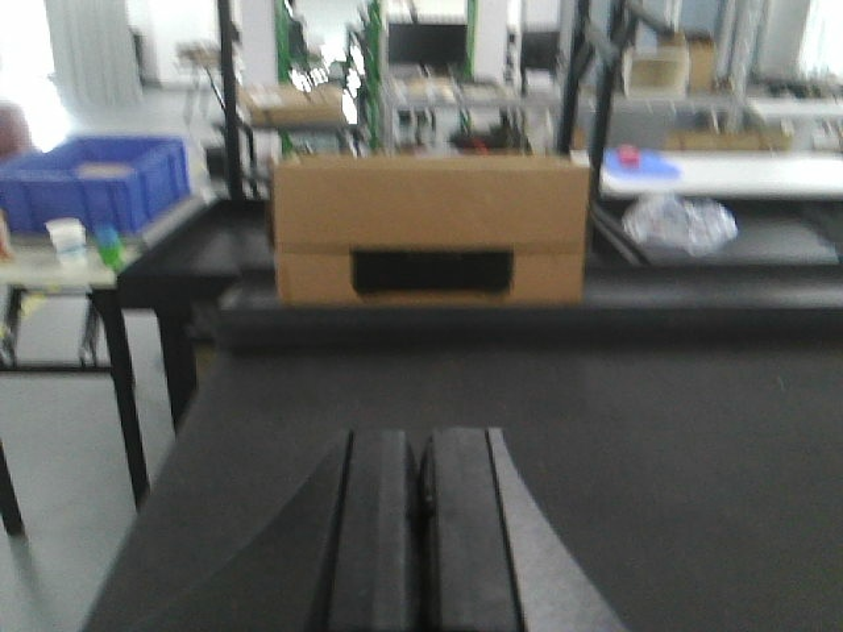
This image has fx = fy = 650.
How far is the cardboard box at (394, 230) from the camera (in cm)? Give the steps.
Physical span ≈ 44.2 cm
Edge pixels: (277, 230), (584, 230)
Span in pixels = 584 − 277 = 307 px
Distance = focal length × physical span / span in pixels = 650 × 44.2 / 307 = 93.6 cm
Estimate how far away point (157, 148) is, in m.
1.736
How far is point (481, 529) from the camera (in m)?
0.080
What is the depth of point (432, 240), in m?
0.949
